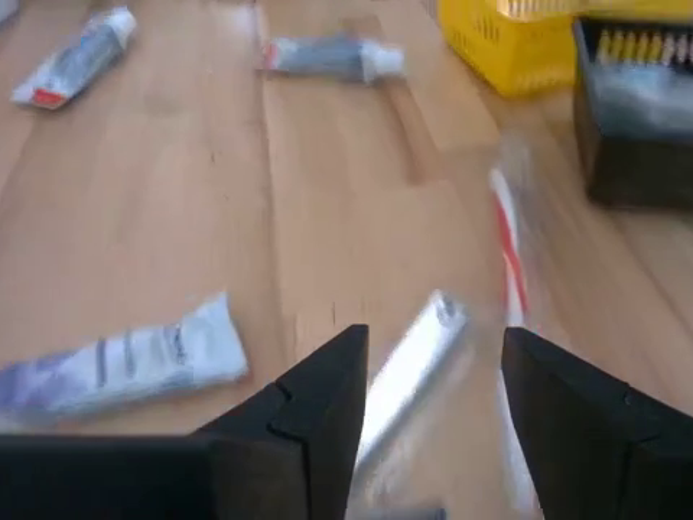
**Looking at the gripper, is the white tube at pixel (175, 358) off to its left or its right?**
left

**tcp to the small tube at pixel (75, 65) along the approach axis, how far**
9.0in

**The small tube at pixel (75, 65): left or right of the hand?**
left

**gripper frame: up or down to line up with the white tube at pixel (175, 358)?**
down

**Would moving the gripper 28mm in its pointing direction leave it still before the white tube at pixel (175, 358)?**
yep

